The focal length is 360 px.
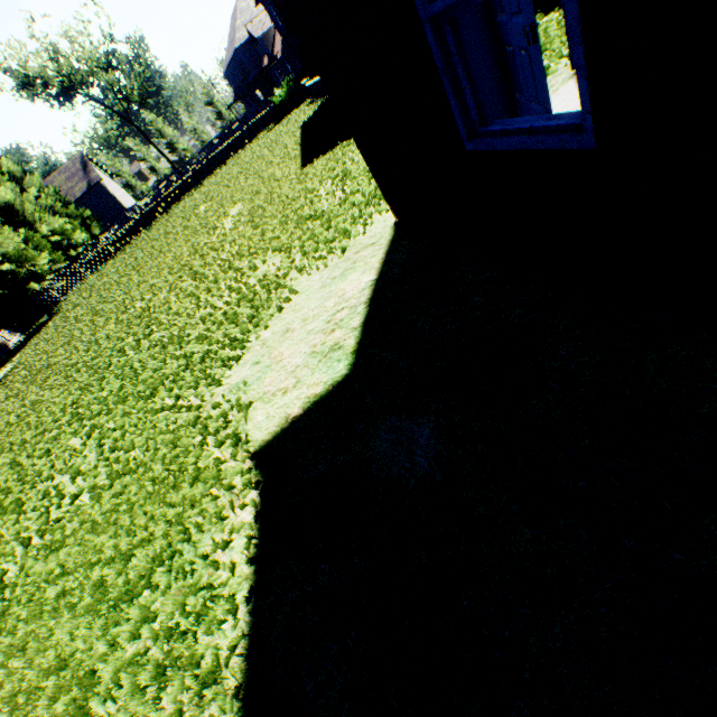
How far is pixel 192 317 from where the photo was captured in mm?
6551

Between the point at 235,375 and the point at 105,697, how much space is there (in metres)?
2.77

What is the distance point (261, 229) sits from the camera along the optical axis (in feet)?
25.6

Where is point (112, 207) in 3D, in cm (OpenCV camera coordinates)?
(-3704, -2270, 5400)

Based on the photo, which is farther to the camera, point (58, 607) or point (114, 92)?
point (114, 92)

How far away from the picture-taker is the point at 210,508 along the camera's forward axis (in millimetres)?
2980

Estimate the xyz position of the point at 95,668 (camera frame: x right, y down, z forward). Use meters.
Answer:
(-1.83, 2.16, 2.50)

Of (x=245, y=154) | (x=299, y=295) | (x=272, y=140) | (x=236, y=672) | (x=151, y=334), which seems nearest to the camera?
(x=236, y=672)

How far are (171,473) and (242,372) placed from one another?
127 centimetres

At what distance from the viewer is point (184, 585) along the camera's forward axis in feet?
8.46

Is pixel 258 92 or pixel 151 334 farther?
pixel 258 92

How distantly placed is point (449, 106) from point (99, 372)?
26.0ft

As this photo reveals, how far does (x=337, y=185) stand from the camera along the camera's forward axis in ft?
22.9

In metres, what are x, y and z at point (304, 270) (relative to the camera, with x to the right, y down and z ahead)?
(-0.79, -1.27, 5.18)

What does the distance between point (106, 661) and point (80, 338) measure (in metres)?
11.5

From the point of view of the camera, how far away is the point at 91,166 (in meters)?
52.6

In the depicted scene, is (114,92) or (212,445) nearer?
(212,445)

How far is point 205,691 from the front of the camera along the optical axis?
1.95 m

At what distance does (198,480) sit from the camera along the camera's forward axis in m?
3.24

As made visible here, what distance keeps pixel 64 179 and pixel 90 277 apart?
42579 millimetres

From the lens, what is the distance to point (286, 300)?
473cm

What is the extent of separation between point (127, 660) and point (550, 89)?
7.49 m

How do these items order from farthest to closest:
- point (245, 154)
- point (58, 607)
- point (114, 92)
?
1. point (114, 92)
2. point (245, 154)
3. point (58, 607)
